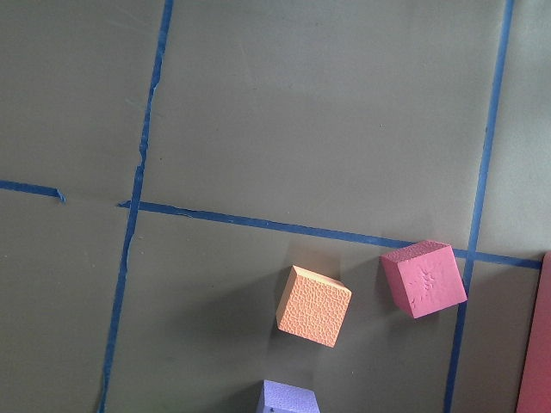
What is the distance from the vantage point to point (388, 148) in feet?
1.54

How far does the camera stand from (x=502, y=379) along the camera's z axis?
1.558ft

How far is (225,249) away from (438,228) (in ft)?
0.83

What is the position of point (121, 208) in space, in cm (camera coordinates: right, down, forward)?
(-17.8, 0.4, 45.7)

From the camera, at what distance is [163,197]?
45.9cm

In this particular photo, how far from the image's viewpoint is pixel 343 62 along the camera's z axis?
467 millimetres

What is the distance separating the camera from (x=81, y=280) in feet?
1.49

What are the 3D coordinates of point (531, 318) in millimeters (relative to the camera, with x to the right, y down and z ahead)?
(307, 137, 477)

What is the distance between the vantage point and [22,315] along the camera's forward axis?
453mm

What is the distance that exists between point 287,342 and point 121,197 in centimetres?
25.5

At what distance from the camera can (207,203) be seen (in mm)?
461

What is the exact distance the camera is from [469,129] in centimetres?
47.3

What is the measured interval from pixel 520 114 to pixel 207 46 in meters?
0.38

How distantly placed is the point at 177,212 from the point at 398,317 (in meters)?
0.29

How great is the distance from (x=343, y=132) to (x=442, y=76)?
13.7 cm

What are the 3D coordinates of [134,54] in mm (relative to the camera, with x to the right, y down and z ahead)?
(-163, -173, 458)

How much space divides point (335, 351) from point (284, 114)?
28.4 cm

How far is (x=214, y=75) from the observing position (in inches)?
18.16
